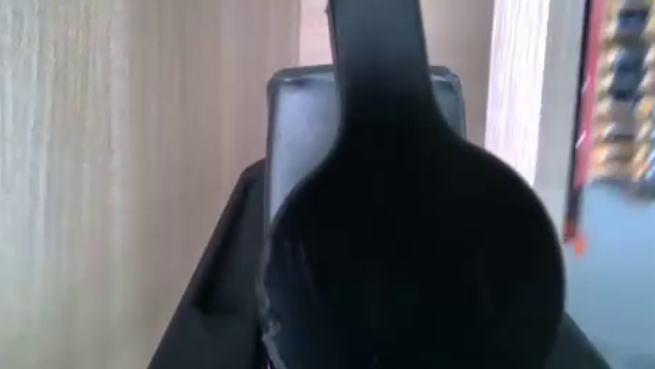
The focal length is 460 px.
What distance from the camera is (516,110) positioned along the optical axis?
218mm

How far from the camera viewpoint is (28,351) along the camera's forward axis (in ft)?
0.90

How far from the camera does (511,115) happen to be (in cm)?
22.0

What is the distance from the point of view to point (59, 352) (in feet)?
0.95

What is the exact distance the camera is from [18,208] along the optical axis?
0.27 metres

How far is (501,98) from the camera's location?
0.22 m

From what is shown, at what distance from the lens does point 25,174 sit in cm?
26.7

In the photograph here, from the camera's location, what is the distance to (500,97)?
0.22 meters
